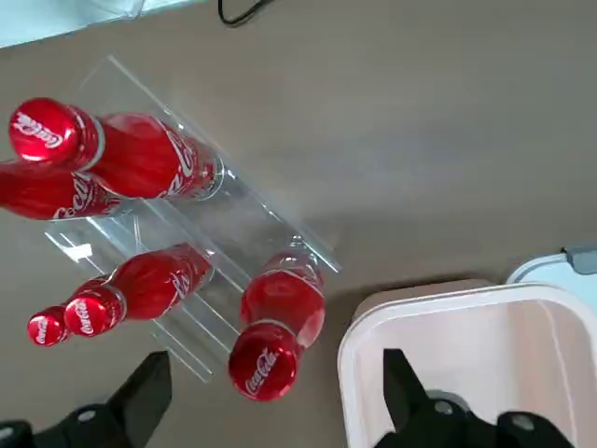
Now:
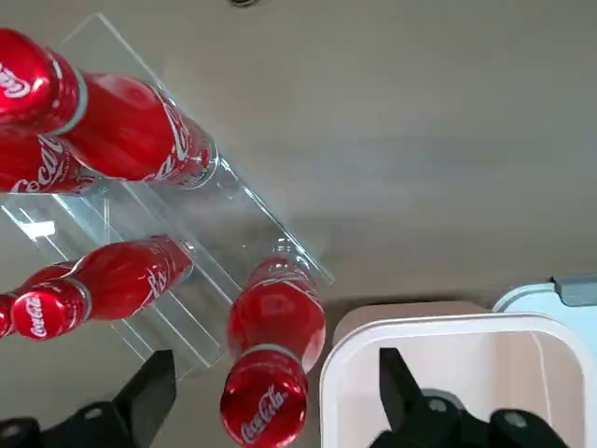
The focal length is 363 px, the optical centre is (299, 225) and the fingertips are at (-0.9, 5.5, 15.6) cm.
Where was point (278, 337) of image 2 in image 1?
[277, 314]
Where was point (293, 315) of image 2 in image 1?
[292, 297]
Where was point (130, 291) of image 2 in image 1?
[158, 294]
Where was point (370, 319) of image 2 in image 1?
[384, 302]
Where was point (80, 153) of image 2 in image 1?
[105, 181]
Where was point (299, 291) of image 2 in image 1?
[297, 278]
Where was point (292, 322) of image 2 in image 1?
[290, 303]
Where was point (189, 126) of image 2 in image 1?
[193, 146]
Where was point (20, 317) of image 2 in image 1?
[71, 320]
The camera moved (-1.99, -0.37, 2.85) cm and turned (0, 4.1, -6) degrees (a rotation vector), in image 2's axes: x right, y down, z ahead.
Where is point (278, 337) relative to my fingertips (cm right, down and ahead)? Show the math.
Match in image 1: (277, 314)
Lens distortion: small
With the camera's turn undone = (277, 314) rotated by (0, -4.1, 6) degrees = (242, 311)
Shift in x = 242 - 278 = -36 px
Pixels from centre = 242 - 299 = -57 px
Depth = (focal length × move right - pixels from centre × move ahead) / shift = (363 × (-1.99) - (-57) × 2.85) / (-36) = (-722.37 - (-162.45)) / (-36) = -559.92 / (-36) = 15.6 cm
Right of the camera = (x - centre x) × depth / focal length = (278 - 299) × 15.6 / 363 = -0.9 cm
Down from the camera = (y - centre y) × depth / focal length = (337 - 225) × 15.6 / 363 = 4.8 cm
Offset = (right, down, depth) - fingertips = (-0.9, 4.8, 15.6) - (-0.9, 5.5, 15.6) = (0.0, -0.7, 0.0) cm
Is that point where the fingertips would close? yes
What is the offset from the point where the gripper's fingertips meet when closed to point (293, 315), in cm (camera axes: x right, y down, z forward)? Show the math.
Match in image 1: (292, 297)
Lens distortion: small
With the camera's turn undone = (292, 297) rotated by (0, -4.1, 6) degrees = (258, 295)
Shift in x = 258 - 293 = -35 px
Pixels from centre = 258 - 299 = -41 px
Depth = (focal length × move right - pixels from centre × move ahead) / shift = (363 × (-1.99) - (-41) × 2.85) / (-35) = (-722.37 - (-116.85)) / (-35) = -605.52 / (-35) = 17.3 cm
Right of the camera = (x - centre x) × depth / focal length = (293 - 299) × 17.3 / 363 = -0.3 cm
Down from the camera = (y - centre y) × depth / focal length = (315 - 225) × 17.3 / 363 = 4.3 cm
Offset = (right, down, depth) - fingertips = (-0.3, 4.3, 17.3) - (-0.9, 5.5, 15.6) = (0.6, -1.2, 1.7) cm
Is that point where the fingertips would close? no
